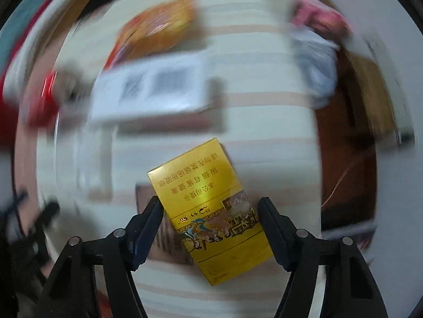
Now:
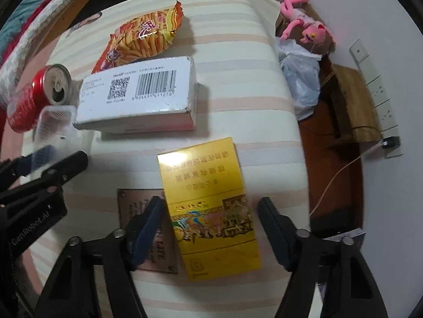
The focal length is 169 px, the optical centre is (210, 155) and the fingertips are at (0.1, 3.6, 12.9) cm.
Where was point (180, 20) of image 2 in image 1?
[192, 11]
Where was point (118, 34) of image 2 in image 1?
[131, 26]
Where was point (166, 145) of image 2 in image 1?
[183, 141]
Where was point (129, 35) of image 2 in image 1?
[142, 28]
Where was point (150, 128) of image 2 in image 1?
[166, 125]
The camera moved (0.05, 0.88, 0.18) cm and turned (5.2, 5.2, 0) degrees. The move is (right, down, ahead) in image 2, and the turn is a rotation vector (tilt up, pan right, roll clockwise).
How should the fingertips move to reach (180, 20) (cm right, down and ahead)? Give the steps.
In image 1: (192, 11)
Lens distortion: noticeable, but triangulation still works here
Corrected for the turn = (192, 11) rotated by (-5.2, -5.2, 0) degrees = (178, 34)
Disparity in y = 34 - 20 = 14 px
Pixels from centre = 34 - 155 = -121 px
Depth = (focal length × move down - pixels from centre × move ahead) / disparity = (169 × 0.88 - (-121) × 0.18) / 14 = (148.72 - (-21.78)) / 14 = 170.5 / 14 = 12.2 cm
Right of the camera ≈ -2.9 cm
Down from the camera ≈ -13.1 cm
Offset = (right, down, depth) - fingertips = (-2.9, -13.1, 12.2) - (0.1, 3.6, 12.9) = (-3.0, -16.7, -0.7) cm
Between the fingers? no
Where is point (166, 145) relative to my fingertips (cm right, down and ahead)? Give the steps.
In image 1: (183, 141)
Lens distortion: small
Corrected for the turn = (183, 141) rotated by (-5.2, -5.2, 0) degrees = (167, 156)
Disparity in y = 156 - 145 = 11 px
Pixels from centre = 156 - 155 = 1 px
Depth = (focal length × move down - pixels from centre × move ahead) / disparity = (169 × 0.88 - 1 × 0.18) / 11 = (148.72 - 0.18) / 11 = 148.54 / 11 = 13.5 cm
Right of the camera = (x - centre x) × depth / focal length = (166 - 210) × 13.5 / 169 = -3.5 cm
Down from the camera = (y - centre y) × depth / focal length = (145 - 155) × 13.5 / 169 = -0.8 cm
Offset = (right, down, depth) - fingertips = (-3.5, -0.8, 13.5) - (0.1, 3.6, 12.9) = (-3.6, -4.4, 0.6) cm
Between the fingers? no
